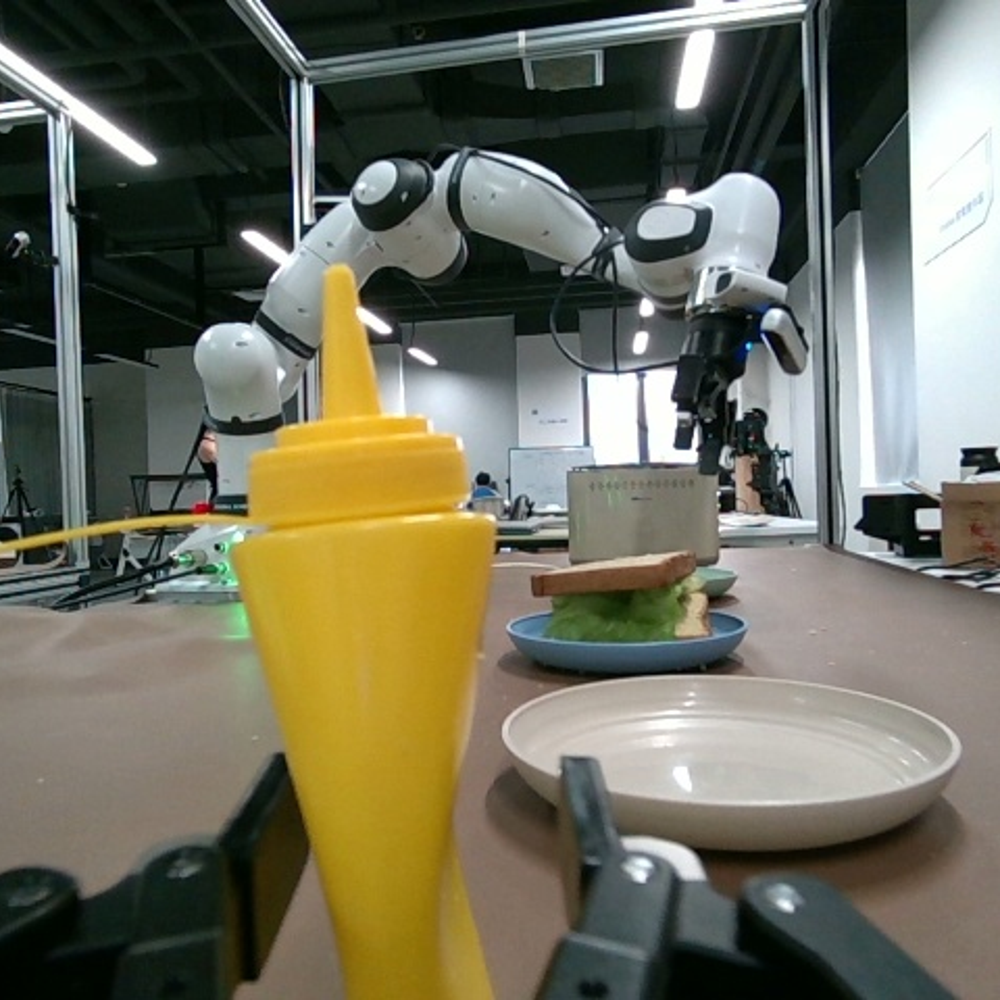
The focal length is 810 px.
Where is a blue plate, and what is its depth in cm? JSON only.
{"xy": [682, 655], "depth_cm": 58.6}
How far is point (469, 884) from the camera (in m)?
0.280
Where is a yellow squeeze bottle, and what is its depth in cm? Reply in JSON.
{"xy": [367, 571], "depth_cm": 11.6}
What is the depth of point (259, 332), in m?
1.186
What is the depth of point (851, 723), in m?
0.402
